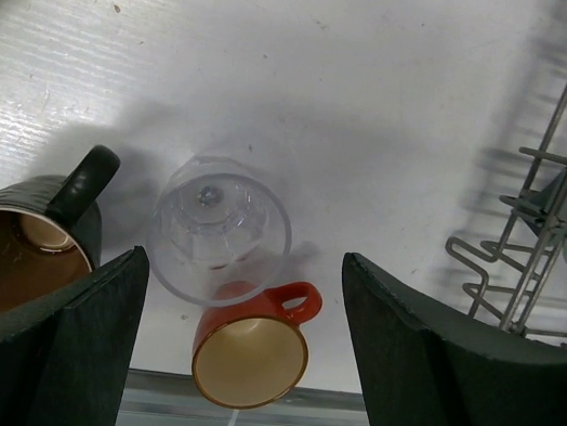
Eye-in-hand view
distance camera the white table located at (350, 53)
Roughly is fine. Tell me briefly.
Roughly 0.24 metres from the viewpoint.
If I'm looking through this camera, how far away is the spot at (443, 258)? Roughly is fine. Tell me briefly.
Somewhere near 0.31 metres.
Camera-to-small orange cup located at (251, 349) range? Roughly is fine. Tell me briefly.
It's roughly 0.26 metres from the lens.
